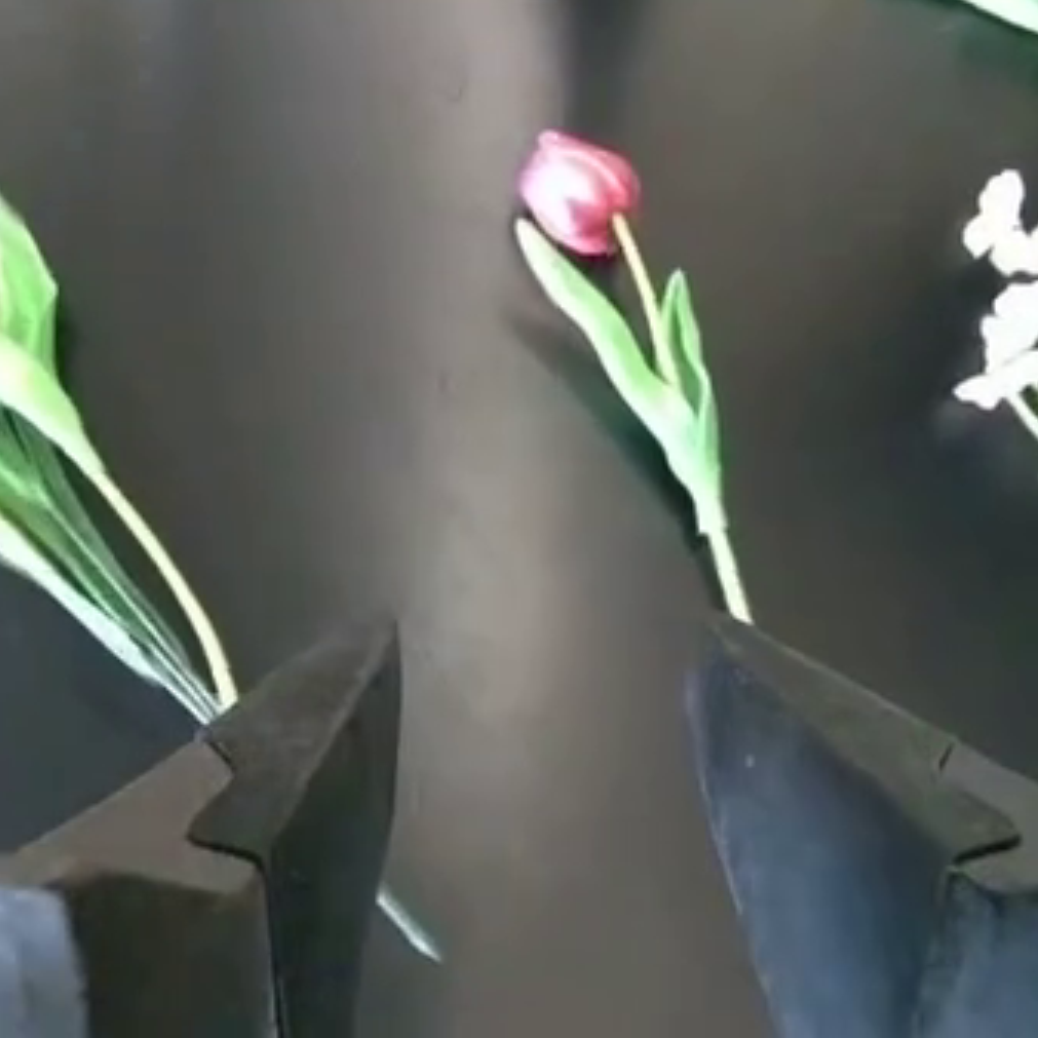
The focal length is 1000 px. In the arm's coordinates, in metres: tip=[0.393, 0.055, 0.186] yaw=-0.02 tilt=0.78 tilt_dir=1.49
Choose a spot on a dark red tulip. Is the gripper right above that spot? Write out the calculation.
Dark red tulip: at (577, 180)
Where the gripper would land: (462, 840)
Error right in the image ~ 0.039 m
Error up in the image ~ 0.215 m
Image right, in the arm's axes = (cos(yaw), sin(yaw)) = (cos(-0.02), sin(-0.02)) = (1.000, -0.020)
Image up, in the arm's axes = (-sin(yaw), cos(yaw)) = (0.020, 1.000)
Move = error right * image right + error up * image up = 0.039 * (1.000, -0.020) + 0.215 * (0.020, 1.000) = (0.043, 0.214) m
Target = tip + move = (0.393, 0.055) + (0.043, 0.214) = (0.436, 0.269) m
Distance to move = sqrt(0.043**2 + 0.214**2) = 0.218 m
Lined up (within 0.02 m)? 0.218 >= 0.02, so no
